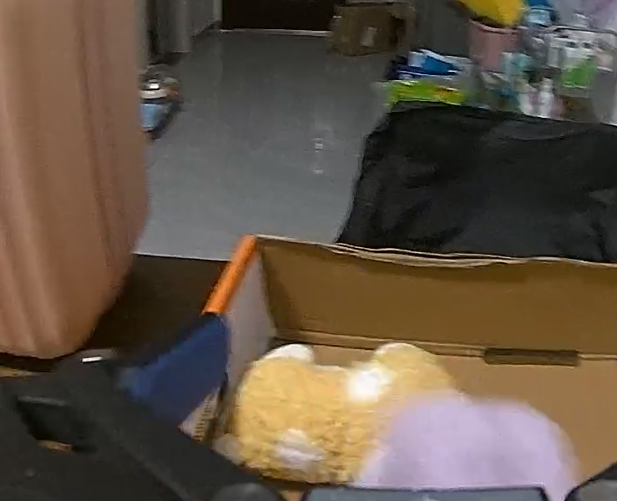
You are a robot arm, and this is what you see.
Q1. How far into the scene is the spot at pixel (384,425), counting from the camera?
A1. roughly 247 millimeters

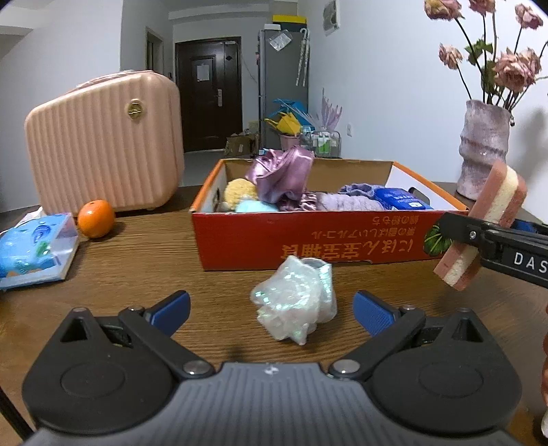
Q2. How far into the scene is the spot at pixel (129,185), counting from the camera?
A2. roughly 371 millimeters

